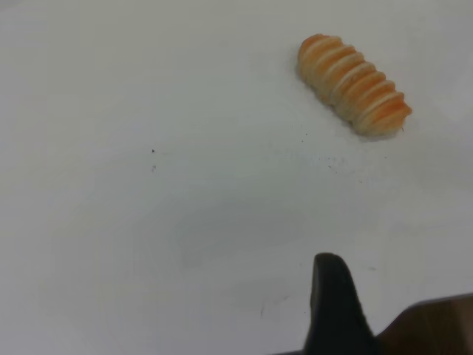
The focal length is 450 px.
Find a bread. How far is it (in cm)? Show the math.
Location: (354, 86)
Edge pixels: (303, 43), (399, 129)
Span in the image = √((399 - 303)² + (129 - 43)²) = 129 px
Real span ≈ 14.6 cm
Depth = focal length · real span / span in the image = 450 · 14.6 / 129 = 50.9 cm
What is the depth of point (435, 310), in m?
0.41
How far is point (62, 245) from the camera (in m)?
0.46
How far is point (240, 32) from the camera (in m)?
0.57
